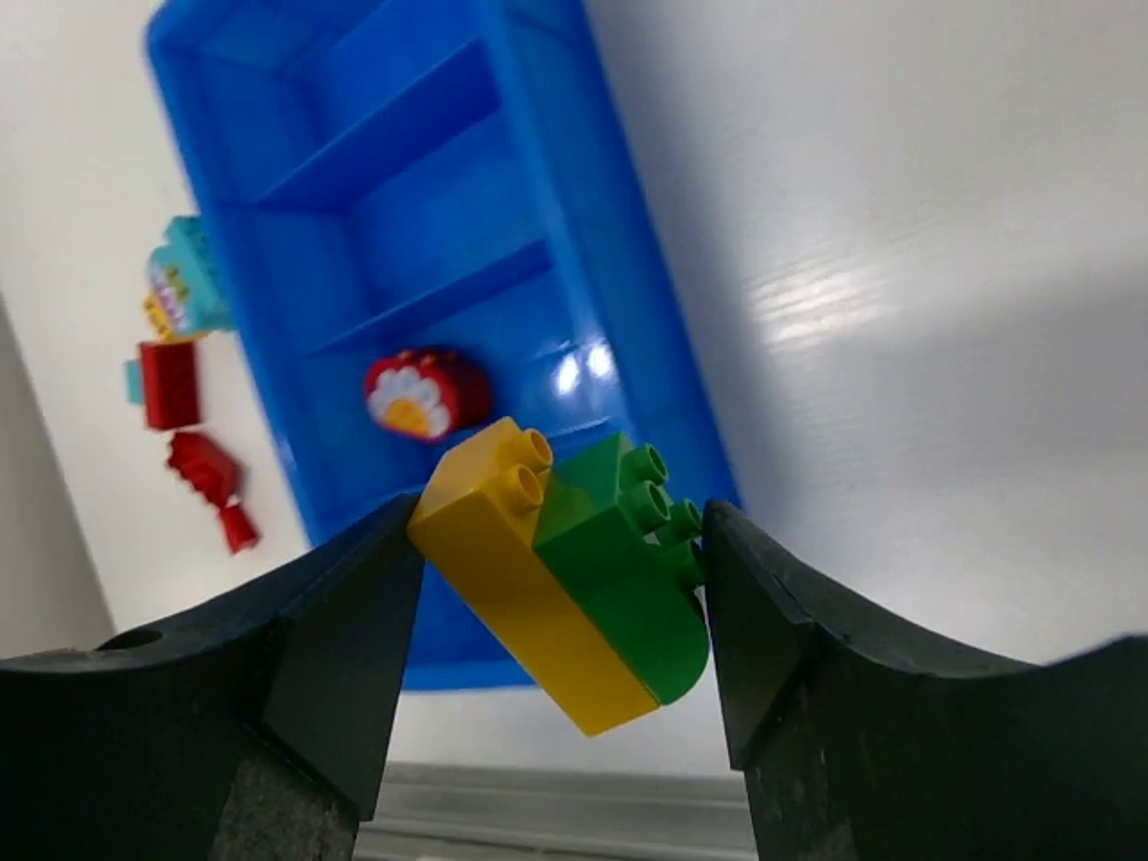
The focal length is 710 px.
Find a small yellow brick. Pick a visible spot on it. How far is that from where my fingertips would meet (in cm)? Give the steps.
Where the fingertips would meet: at (561, 515), depth ≈ 14.9 cm
Small yellow brick: at (476, 512), depth ≈ 12.8 cm
Ahead = object depth − fingertip depth = 12.8 − 14.9 = -2.1 cm
Right of the fingertips ≈ -1.5 cm
Down from the fingertips ≈ -0.3 cm
Distance = √(ahead² + right² + down²) = √((-2.1)² + (-1.5)² + (-0.3)²) = 2.6 cm
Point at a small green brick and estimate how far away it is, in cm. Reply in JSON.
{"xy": [616, 542], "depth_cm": 12.7}
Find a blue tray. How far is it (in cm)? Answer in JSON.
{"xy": [413, 171], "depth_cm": 37.3}
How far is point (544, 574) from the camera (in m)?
0.131
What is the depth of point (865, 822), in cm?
6.6
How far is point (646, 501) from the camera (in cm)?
13.0
